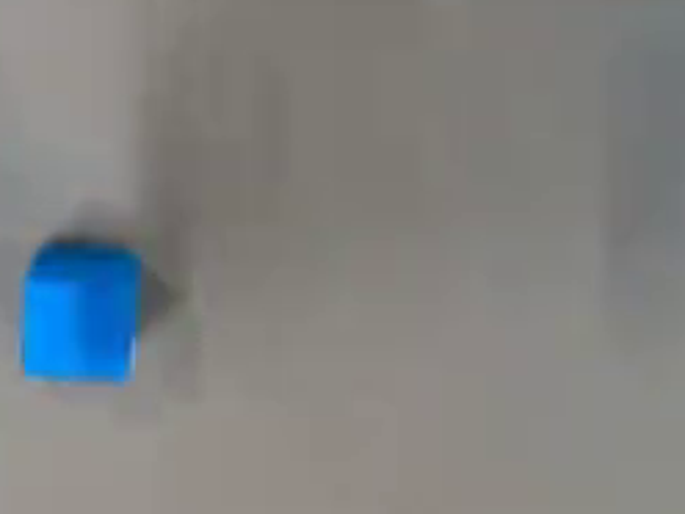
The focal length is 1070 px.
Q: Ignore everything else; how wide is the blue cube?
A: roughly 2.1 centimetres
